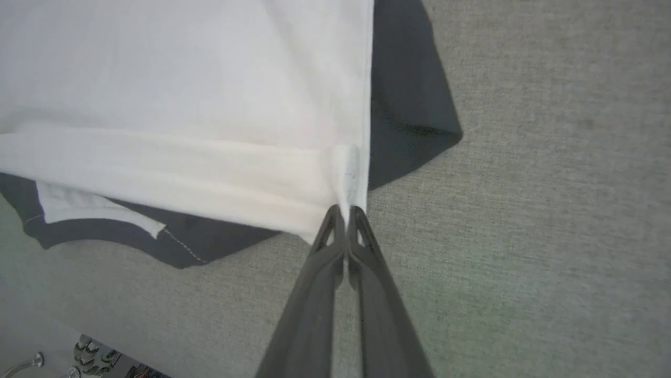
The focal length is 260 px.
Q: which one closer to camera, the surface at (72,328) or the surface at (304,292)?
A: surface at (304,292)
Q: How far is the surface at (93,203) located from the surface at (304,292) in mm? Just the number.
A: 169
Q: From the camera, how far is the surface at (134,236) in mm? Just the number.
A: 141
Q: Measure the surface at (231,254) to the surface at (400,52), straight line. Report lengths in mm. Just the number.
A: 125
